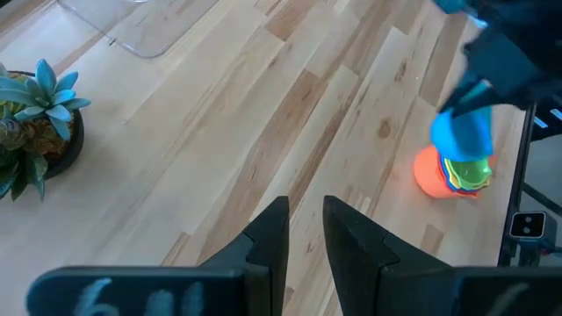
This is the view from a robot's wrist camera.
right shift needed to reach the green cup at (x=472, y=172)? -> yes
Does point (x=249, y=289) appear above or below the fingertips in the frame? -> below
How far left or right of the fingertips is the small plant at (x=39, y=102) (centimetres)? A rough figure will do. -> left 20
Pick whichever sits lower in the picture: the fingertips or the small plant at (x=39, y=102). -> the fingertips
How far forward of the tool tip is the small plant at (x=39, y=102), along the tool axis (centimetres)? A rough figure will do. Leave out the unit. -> 13
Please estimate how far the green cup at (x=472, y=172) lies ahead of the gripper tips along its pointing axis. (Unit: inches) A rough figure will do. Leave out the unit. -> 10
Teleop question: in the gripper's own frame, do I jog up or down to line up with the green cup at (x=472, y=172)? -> down
